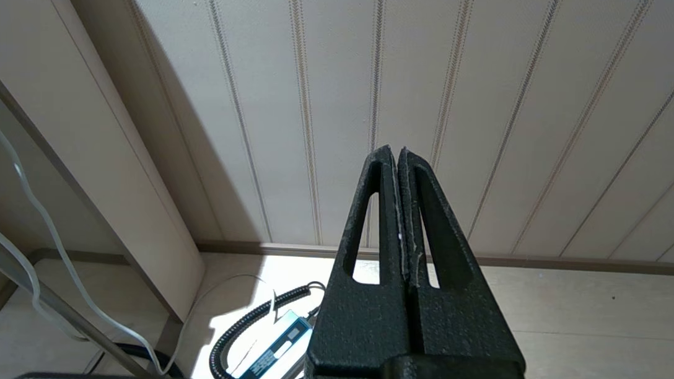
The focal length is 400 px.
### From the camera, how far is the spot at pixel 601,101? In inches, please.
18.8 inches

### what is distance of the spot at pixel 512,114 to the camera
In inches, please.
20.0 inches

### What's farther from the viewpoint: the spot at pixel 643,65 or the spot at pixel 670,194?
the spot at pixel 670,194

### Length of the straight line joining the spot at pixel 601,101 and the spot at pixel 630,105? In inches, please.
1.6 inches

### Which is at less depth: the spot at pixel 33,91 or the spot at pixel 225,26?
the spot at pixel 33,91

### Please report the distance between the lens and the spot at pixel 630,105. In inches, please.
18.8 inches

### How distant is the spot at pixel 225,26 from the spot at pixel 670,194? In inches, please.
27.8 inches

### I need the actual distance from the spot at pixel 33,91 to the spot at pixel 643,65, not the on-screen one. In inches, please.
25.4 inches

